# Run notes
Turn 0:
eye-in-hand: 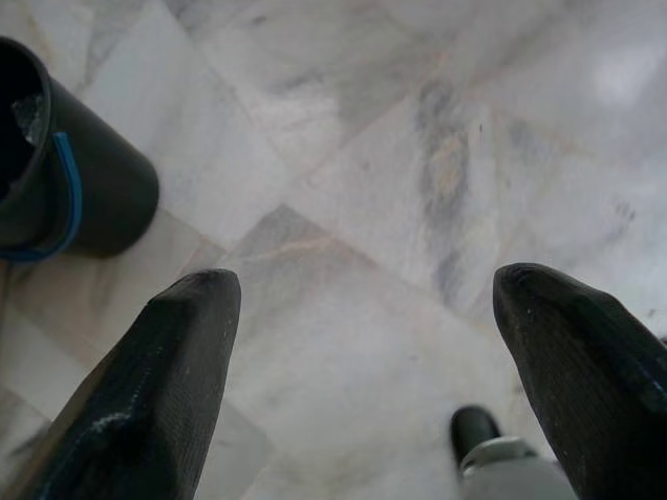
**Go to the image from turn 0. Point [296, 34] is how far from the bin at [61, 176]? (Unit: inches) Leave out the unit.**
20.6

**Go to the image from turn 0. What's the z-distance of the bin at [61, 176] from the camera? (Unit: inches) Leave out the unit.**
22.3

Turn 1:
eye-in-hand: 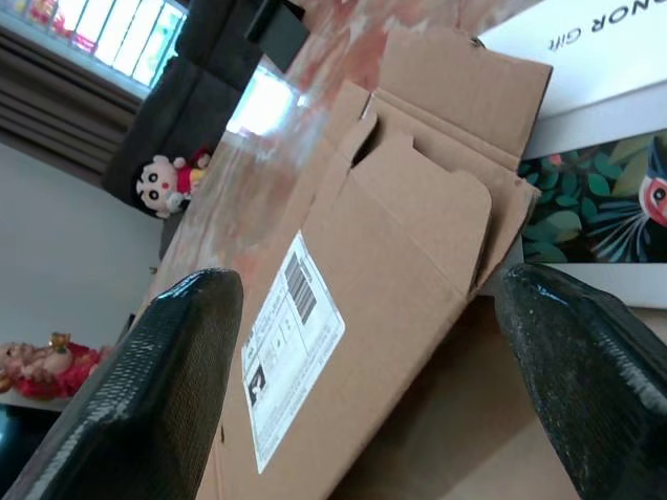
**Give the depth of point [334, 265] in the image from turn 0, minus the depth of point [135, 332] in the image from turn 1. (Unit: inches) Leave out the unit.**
25.0

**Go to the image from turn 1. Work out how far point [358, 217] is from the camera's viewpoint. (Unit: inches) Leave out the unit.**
7.5

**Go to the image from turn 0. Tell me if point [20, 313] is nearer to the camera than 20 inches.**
no

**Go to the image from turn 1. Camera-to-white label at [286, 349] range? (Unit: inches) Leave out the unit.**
8.6

